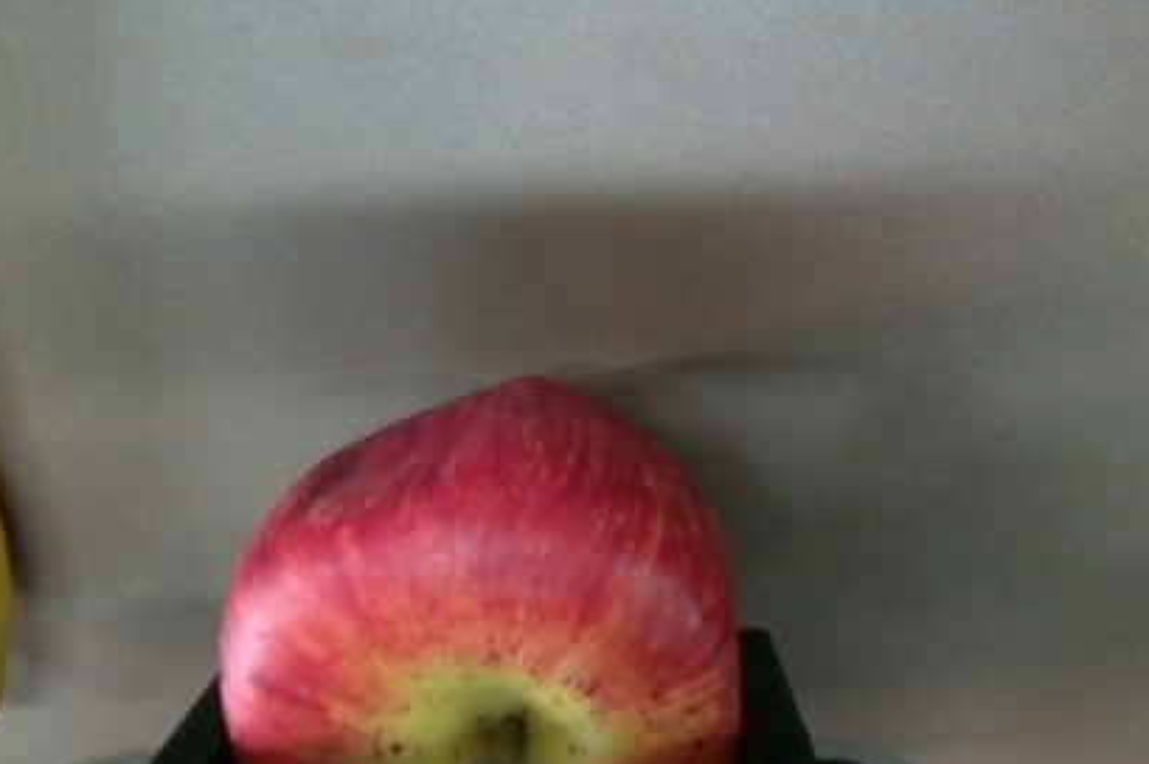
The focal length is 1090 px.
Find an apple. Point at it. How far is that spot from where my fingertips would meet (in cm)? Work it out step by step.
Where the fingertips would meet: pixel (507, 685), depth ≈ 16.4 cm
Apple: pixel (484, 683), depth ≈ 12.1 cm
Forward = object depth − fingertip depth = 12.1 − 16.4 = -4.3 cm
Right of the fingertips ≈ 0.0 cm
Down from the fingertips ≈ -1.6 cm
Total distance = √(forward² + right² + down²) = √((-4.3)² + 0.0² + (-1.6)²) = 4.6 cm
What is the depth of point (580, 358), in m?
0.172
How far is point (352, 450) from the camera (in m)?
0.141
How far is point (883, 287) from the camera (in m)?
0.168
